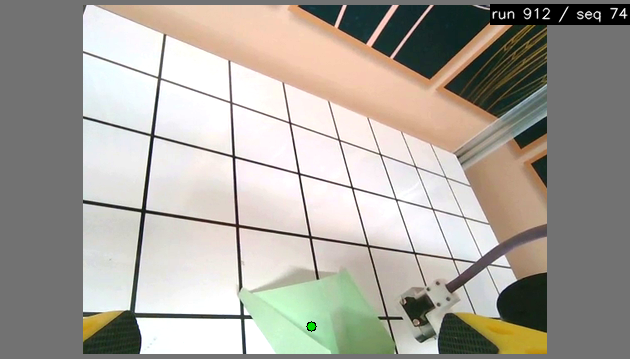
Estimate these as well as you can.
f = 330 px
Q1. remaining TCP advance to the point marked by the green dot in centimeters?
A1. Approximately 19 cm

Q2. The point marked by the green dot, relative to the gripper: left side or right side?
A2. Right

